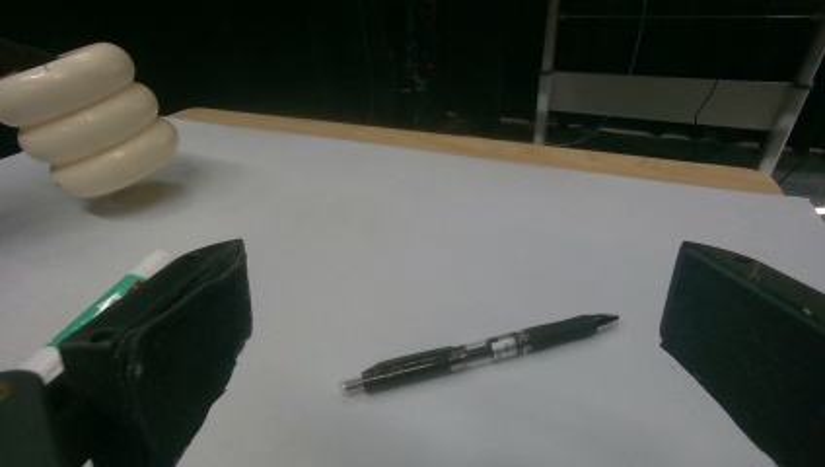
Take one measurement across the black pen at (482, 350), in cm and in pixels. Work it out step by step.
Physical size ≈ 14.7 cm
Endpoints: (342, 386), (617, 316)
Size in the image = √((617 − 342)² + (386 − 316)²) = 284 px
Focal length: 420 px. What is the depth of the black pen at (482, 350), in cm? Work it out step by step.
Depth = focal length × physical size / size in the image = 420 × 14.7 / 284 = 21.7 cm
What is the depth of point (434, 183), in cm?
38.1
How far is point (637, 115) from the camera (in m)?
1.529
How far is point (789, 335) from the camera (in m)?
0.063
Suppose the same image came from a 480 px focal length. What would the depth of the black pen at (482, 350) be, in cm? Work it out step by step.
Depth = focal length × physical size / size in the image = 480 × 14.7 / 284 = 24.8 cm
